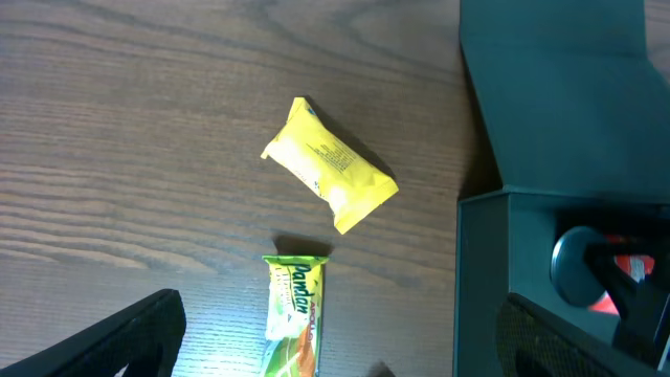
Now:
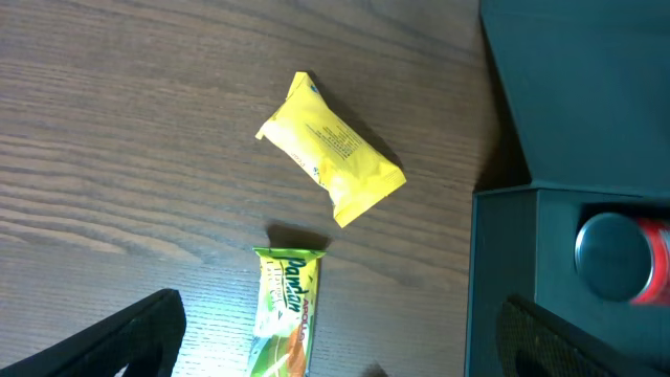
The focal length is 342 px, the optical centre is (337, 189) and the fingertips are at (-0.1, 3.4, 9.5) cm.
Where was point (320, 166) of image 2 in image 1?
[320, 180]
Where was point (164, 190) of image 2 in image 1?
[180, 208]
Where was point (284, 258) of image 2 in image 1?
[291, 264]
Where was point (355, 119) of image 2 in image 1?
[349, 137]
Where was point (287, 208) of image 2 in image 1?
[292, 220]
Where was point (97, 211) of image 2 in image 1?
[120, 230]
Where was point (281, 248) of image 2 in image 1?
[287, 256]
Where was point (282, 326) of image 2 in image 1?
[291, 327]
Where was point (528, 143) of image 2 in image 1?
[500, 151]
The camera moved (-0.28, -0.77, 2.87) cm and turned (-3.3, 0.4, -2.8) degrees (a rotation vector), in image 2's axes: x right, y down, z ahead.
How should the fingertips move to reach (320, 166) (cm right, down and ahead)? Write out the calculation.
Same point in image 1: (320, 180)
Lens distortion: small
Corrected for the turn = (320, 180) rotated by (3.3, -0.4, 2.8) degrees = (318, 159)
Shift in y = 159 - 166 = -7 px, too small to triangulate
Depth by eye: about 25.6 cm
Right of the camera = (x - centre x) * depth / focal length = (320 - 337) * 25.6 / 342 = -1.3 cm
Down from the camera = (y - centre y) * depth / focal length = (166 - 189) * 25.6 / 342 = -1.7 cm
Offset = (right, down, depth) - fingertips = (-1.3, -1.7, 25.6) - (-0.1, 3.4, 9.5) = (-1.2, -5.1, 16.1) cm
Would the fingertips close on that exact spot? no
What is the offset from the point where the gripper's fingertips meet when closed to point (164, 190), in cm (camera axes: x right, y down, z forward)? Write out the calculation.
Same point in image 1: (180, 208)
Lens distortion: small
Corrected for the turn = (180, 208) rotated by (3.3, -0.4, 2.8) degrees = (177, 181)
Shift in x = 177 - 164 = 13 px
Pixels from centre = 177 - 337 = -160 px
Depth = (focal length * move right - pixels from centre * move ahead) / shift = (342 * (-0.28) - (-160) * 2.87) / 13 = (-95.76 - (-459.2)) / 13 = 363.44 / 13 = 28.0 cm
Right of the camera: about -14.4 cm
Down from the camera: about 0.1 cm
Offset = (right, down, depth) - fingertips = (-14.4, 0.1, 28.0) - (-0.1, 3.4, 9.5) = (-14.3, -3.3, 18.5) cm
Would the fingertips close on that exact spot? no
